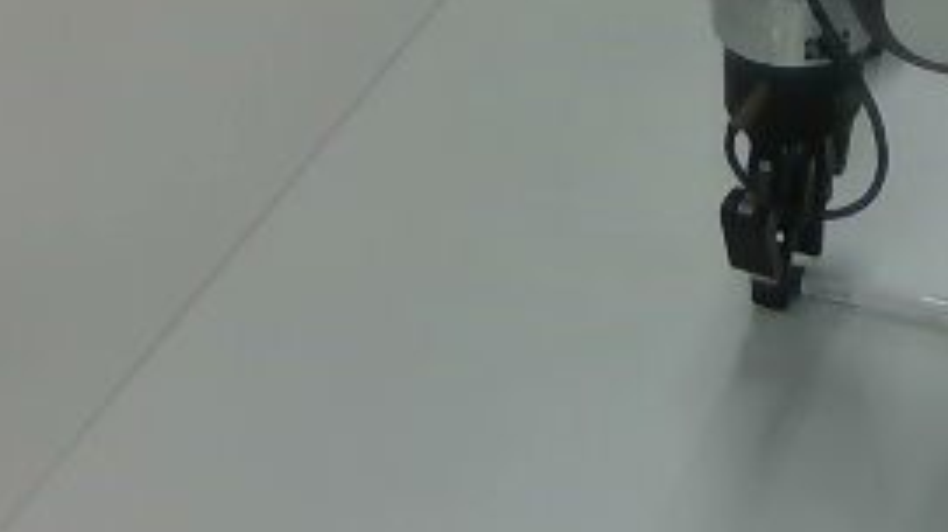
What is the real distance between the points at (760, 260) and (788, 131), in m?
0.083
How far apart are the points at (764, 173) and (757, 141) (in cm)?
1.9
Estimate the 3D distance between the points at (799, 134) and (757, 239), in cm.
6.1
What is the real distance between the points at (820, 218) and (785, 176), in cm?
9.9
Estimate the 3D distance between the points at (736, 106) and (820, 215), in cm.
12.6
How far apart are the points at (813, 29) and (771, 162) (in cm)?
9.4
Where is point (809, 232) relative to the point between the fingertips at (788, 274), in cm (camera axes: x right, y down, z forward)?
1.3, -2.4, 0.4
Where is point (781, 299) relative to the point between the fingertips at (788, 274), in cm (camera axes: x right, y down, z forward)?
-0.7, 1.4, -2.8
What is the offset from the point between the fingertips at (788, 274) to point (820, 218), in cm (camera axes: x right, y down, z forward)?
1.7, -3.2, -0.7
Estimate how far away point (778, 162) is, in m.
1.129
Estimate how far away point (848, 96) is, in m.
1.109
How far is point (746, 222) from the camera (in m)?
1.126
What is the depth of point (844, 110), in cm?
111.4
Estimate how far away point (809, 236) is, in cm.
123.8
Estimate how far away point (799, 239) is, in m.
1.244
